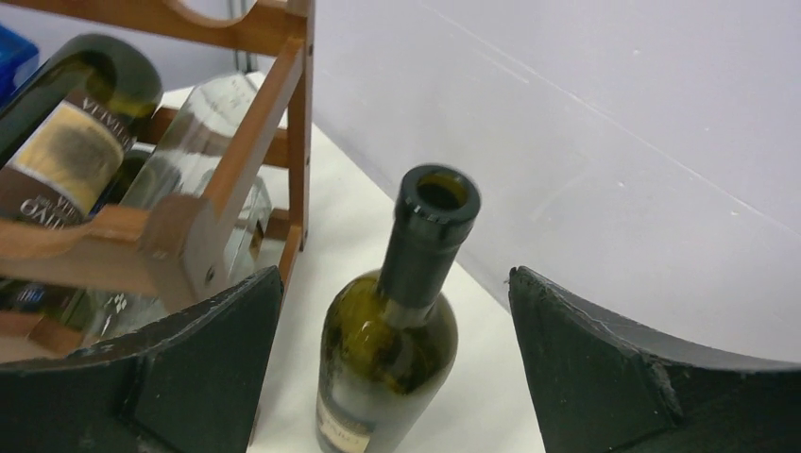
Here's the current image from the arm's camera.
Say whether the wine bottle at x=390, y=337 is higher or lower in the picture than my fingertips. In the picture, the wine bottle at x=390, y=337 appears lower than the fingertips.
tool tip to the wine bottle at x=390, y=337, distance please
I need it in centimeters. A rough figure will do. Estimated at 6 centimeters.
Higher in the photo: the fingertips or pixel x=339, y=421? The fingertips are higher in the photo.
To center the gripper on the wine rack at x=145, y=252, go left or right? I'd say left.
